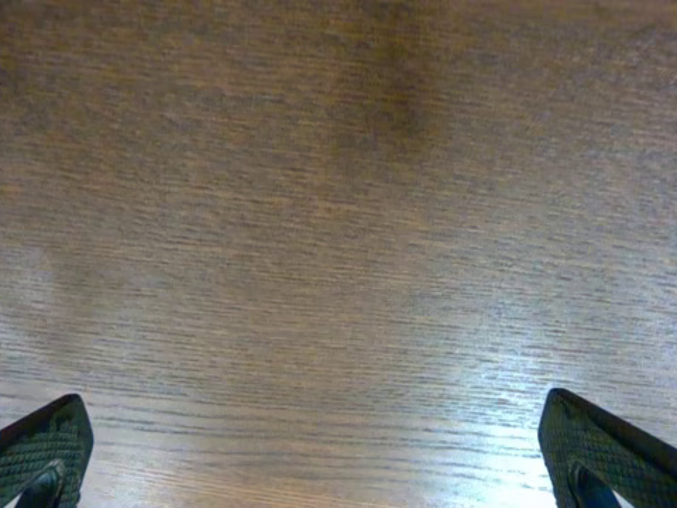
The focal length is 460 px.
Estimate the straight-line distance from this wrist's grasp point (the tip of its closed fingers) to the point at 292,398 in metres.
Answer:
0.073

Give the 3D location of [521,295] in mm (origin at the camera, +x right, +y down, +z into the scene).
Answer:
(56, 13, 142)

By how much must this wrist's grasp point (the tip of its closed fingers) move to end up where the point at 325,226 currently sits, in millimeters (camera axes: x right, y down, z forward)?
(1, -42, 41)

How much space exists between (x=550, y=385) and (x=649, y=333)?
0.034 meters

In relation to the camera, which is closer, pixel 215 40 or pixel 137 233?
pixel 215 40

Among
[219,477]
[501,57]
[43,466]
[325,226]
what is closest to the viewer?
[43,466]

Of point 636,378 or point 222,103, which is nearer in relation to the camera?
point 222,103

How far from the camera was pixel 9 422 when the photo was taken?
17.8 centimetres

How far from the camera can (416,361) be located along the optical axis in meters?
0.155

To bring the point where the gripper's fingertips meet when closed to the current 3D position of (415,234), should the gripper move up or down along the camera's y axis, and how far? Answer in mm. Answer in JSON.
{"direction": "up", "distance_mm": 39}

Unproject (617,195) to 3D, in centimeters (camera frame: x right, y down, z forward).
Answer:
(7.6, -1.6, 12.8)

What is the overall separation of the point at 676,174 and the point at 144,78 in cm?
14.4

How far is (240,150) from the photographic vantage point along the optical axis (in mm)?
127

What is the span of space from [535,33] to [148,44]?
97 millimetres

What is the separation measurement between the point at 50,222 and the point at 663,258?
0.185 meters

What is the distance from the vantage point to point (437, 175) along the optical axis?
12.8 cm

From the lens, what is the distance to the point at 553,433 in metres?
0.093

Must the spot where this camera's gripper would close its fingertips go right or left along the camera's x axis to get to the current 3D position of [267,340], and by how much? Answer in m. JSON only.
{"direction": "left", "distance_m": 0.019}

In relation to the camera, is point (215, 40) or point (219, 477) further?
point (219, 477)

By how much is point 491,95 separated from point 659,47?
0.040 meters

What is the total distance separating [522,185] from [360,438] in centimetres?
10.7

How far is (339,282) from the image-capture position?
0.144m

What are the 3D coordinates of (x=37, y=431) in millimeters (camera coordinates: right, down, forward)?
(-52, 30, 76)

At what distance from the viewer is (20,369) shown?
165 millimetres

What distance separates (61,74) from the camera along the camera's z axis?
0.120 metres

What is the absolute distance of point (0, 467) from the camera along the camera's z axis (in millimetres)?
67

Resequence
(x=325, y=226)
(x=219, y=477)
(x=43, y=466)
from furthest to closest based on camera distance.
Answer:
(x=219, y=477)
(x=325, y=226)
(x=43, y=466)
